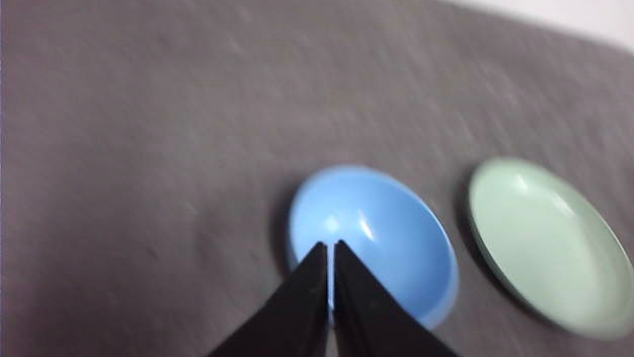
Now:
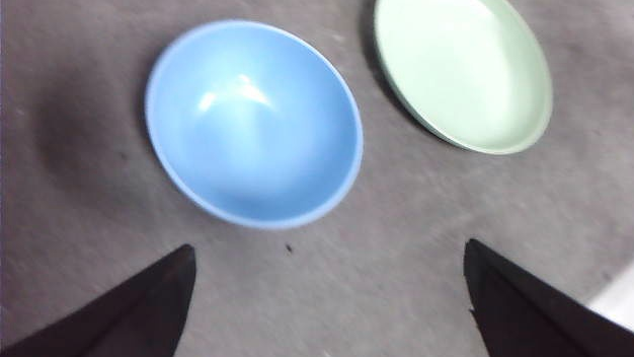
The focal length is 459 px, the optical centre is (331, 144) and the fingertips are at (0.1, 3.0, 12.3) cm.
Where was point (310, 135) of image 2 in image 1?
[407, 271]
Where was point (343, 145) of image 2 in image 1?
[437, 284]
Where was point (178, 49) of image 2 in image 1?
[321, 180]
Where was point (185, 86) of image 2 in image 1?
[319, 212]
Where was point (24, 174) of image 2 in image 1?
[182, 254]
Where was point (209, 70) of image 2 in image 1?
[337, 204]
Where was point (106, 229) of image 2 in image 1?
[228, 310]
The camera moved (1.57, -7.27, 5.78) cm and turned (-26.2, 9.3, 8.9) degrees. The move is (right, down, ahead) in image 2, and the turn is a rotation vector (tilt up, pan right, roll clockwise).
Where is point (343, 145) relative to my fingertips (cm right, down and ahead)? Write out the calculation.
Match in image 1: (437, 284)
Lens distortion: small
Without the rotation = (437, 284) rotated by (26.2, -9.3, -8.9) degrees = (361, 57)
Shift in y = 57 - 145 = -88 px
Pixels from centre = 57 - 144 = -87 px
Depth = (focal length * move down - pixels from centre * move ahead) / shift = (459 * (-7.27) - (-87) * 5.78) / (-88) = (-3336.93 - (-502.86)) / (-88) = -2834.07 / (-88) = 32.2 cm
Right of the camera = (x - centre x) * depth / focal length = (343 - 331) * 32.2 / 459 = 0.8 cm
Down from the camera = (y - centre y) * depth / focal length = (145 - 144) * 32.2 / 459 = 0.1 cm
Offset = (right, down, depth) - fingertips = (0.8, 0.1, 32.2) - (0.1, 3.0, 12.3) = (0.7, -2.9, 19.9) cm
If I closed now, would that point be between the fingertips? no
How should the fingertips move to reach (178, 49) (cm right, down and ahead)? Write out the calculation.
Match in image 1: (321, 180)
Lens distortion: small
Without the rotation = (321, 180) rotated by (26.2, -9.3, -8.9) degrees = (230, -32)
Shift in y = -32 - 49 = -81 px
Pixels from centre = -32 - 144 = -176 px
Depth = (focal length * move down - pixels from centre * move ahead) / shift = (459 * (-7.27) - (-176) * 5.78) / (-81) = (-3336.93 - (-1017.28)) / (-81) = -2319.65 / (-81) = 28.6 cm
Right of the camera = (x - centre x) * depth / focal length = (178 - 331) * 28.6 / 459 = -9.5 cm
Down from the camera = (y - centre y) * depth / focal length = (49 - 144) * 28.6 / 459 = -5.9 cm
Offset = (right, down, depth) - fingertips = (-9.5, -5.9, 28.6) - (0.1, 3.0, 12.3) = (-9.6, -8.9, 16.3) cm
If I closed now, would that point be between the fingertips? no
